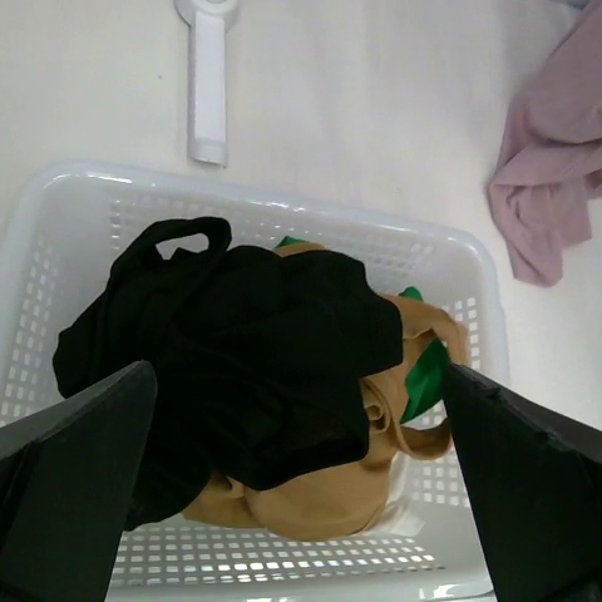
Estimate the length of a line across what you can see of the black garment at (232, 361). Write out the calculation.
Real span ≈ 16.7 cm
Edges: (191, 220), (269, 488)
Span in pixels = √((269 − 191)² + (488 − 220)²) = 279 px
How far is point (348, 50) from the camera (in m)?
0.545
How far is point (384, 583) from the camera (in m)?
0.311
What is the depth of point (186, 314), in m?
0.275
